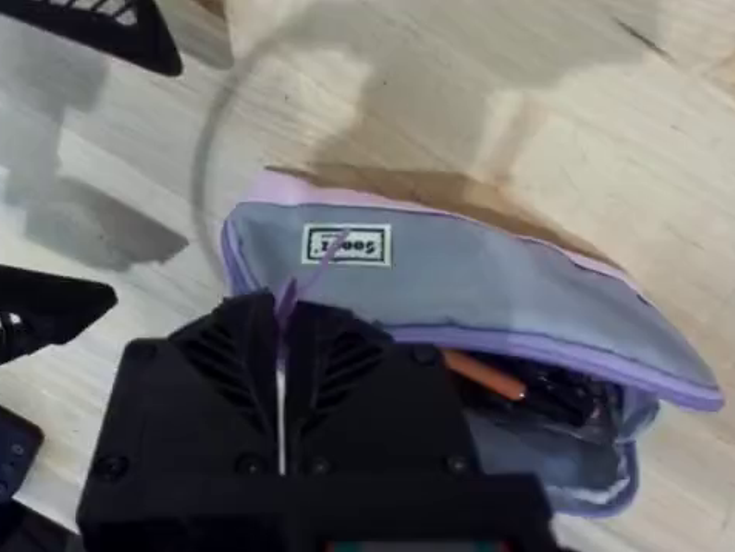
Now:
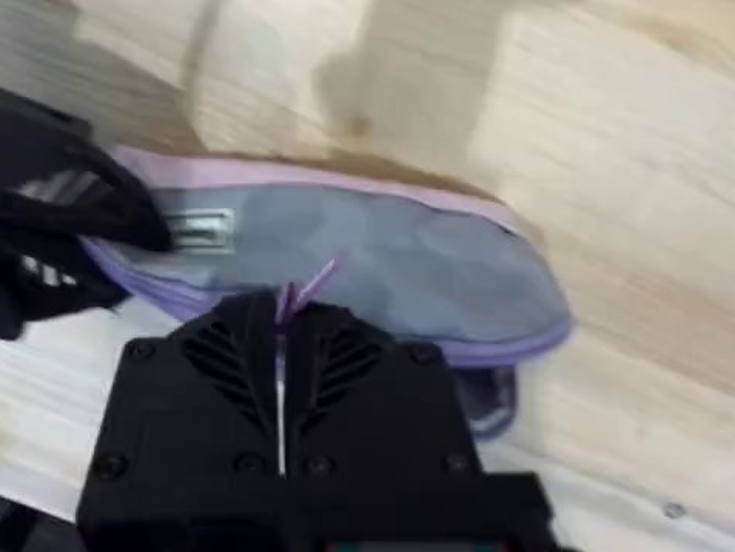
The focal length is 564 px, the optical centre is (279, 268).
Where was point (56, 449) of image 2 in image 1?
hidden
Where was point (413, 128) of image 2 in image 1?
[553, 189]
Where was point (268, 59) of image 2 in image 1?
[426, 105]
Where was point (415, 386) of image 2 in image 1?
on the gripper
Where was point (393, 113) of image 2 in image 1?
[536, 171]
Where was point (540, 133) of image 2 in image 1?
[674, 209]
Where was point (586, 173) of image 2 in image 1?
[713, 252]
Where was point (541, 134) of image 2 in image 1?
[675, 210]
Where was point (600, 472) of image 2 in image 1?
out of view
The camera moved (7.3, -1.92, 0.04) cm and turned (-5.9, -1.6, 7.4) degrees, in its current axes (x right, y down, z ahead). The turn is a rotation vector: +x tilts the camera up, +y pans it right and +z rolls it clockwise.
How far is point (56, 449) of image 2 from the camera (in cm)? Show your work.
Same point in image 1: hidden, so can't triangulate
Depth ~ 40.2 cm
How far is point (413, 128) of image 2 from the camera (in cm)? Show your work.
Same point in image 1: (553, 189)
Lens distortion: small
Without the rotation = (553, 189) rotated by (5.9, 1.6, -7.4) degrees = (563, 90)
Parallax in x = 563 - 413 = 150 px
Pixels from centre = 563 - 279 = 284 px
Depth = (focal length * move right - pixels from centre * move ahead) / parallax = (564 * 7.3 - 284 * 0.04) / 150 = (4117.2 - 11.36) / 150 = 4105.84 / 150 = 27.4 cm
